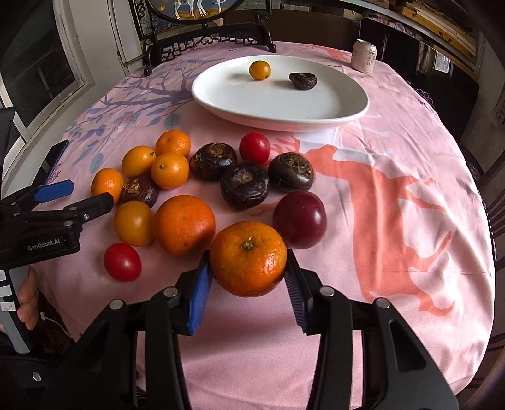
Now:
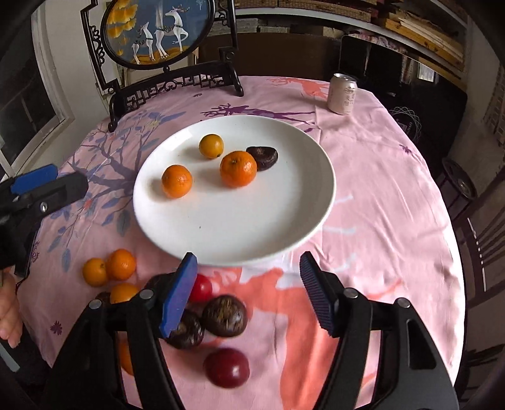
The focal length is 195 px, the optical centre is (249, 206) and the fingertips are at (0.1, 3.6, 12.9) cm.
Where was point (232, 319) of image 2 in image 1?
[302, 165]
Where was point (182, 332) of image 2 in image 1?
[248, 181]
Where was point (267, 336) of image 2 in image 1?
[333, 197]
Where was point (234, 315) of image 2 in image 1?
[304, 163]
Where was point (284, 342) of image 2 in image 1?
[350, 204]
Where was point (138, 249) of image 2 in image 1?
[191, 134]
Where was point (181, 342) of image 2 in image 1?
[247, 192]
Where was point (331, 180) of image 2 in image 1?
[364, 95]
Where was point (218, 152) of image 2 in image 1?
[267, 74]
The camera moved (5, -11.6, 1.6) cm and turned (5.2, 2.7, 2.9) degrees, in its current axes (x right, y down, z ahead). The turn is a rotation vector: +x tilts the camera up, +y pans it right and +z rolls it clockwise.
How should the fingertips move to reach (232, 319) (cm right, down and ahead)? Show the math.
In image 1: (302, 165)
Lens distortion: too large to triangulate
Depth: about 14.4 cm
Right of the camera: about -1.5 cm
Down from the camera: about 9.6 cm
From the fingertips = (right, down, depth) - fingertips = (-1.5, 9.6, 14.4) - (0.1, 3.6, 12.9) = (-1.6, 6.0, 1.5) cm
If I closed now, would that point be between the fingertips? no
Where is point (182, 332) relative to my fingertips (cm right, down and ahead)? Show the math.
In image 1: (248, 181)
Lens distortion: too large to triangulate
Depth: about 13.7 cm
Right of the camera: about -5.9 cm
Down from the camera: about 11.1 cm
From the fingertips = (right, down, depth) - fingertips = (-5.9, 11.1, 13.7) - (0.1, 3.6, 12.9) = (-6.0, 7.5, 0.8) cm
If I closed now, would that point be between the fingertips? no
